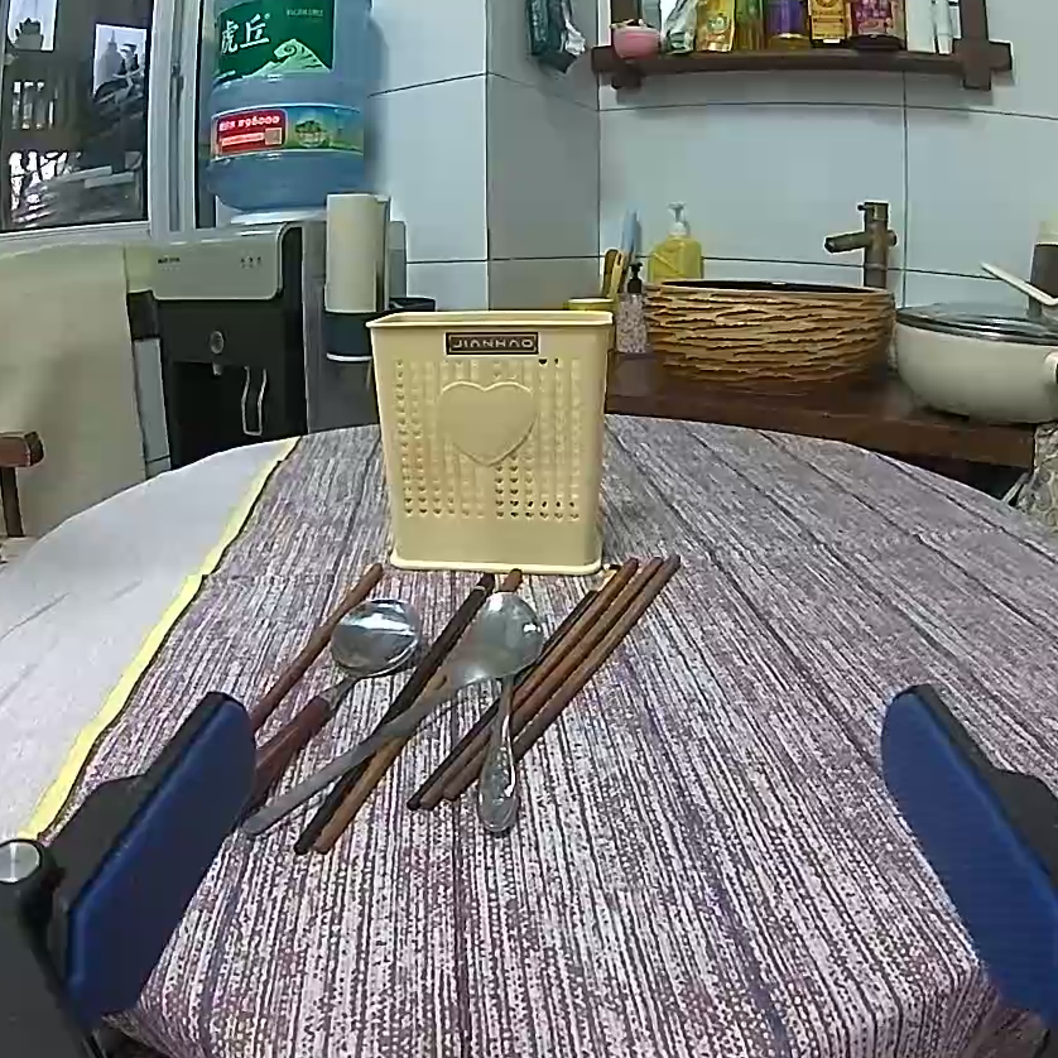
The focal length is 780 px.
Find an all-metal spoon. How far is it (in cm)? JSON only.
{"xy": [505, 638], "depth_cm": 36.3}
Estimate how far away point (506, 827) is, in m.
0.253
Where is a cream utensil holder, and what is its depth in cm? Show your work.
Location: (485, 399)
Opposite edges: (381, 437), (602, 443)
Size in the image = √((602 − 381)² + (443 − 437)²) = 221 px
True size ≈ 13.1 cm
Distance = focal length × true size ÷ size in the image = 780 × 13.1 ÷ 221 = 46.2 cm
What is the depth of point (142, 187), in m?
1.120
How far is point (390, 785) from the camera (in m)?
0.276
